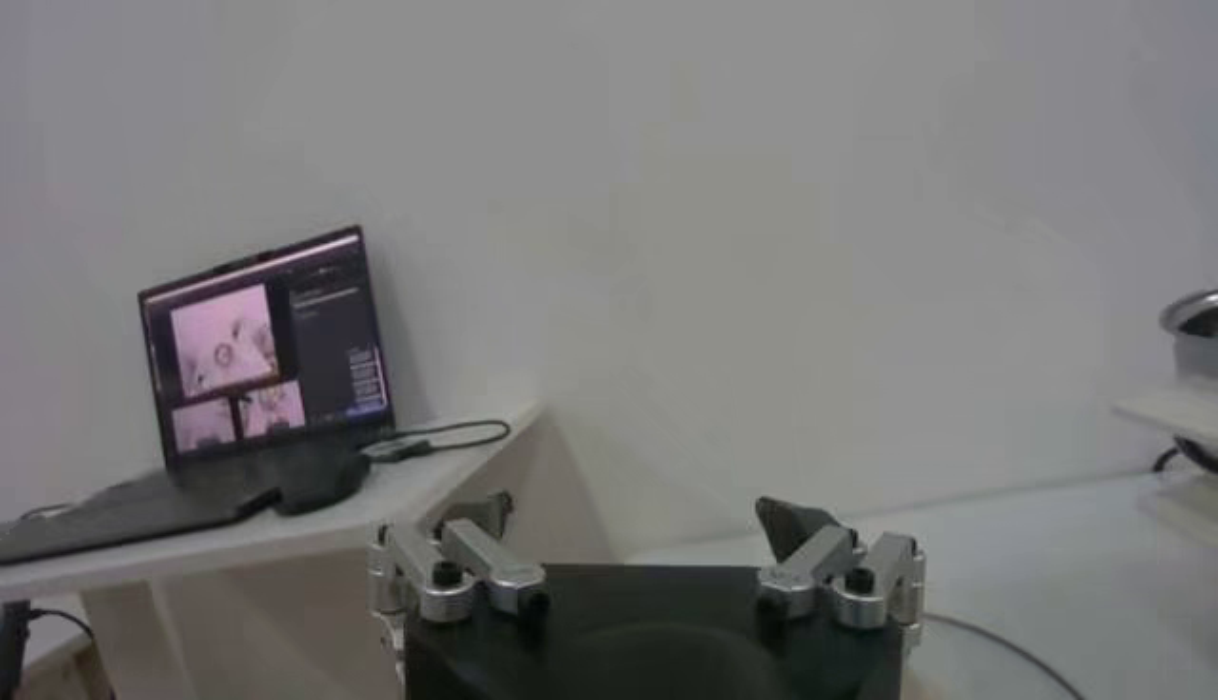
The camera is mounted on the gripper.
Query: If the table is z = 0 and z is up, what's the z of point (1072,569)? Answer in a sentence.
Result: Point (1072,569) is 0 inches above the table.
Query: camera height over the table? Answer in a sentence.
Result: The lens's height over the table is 13 inches.
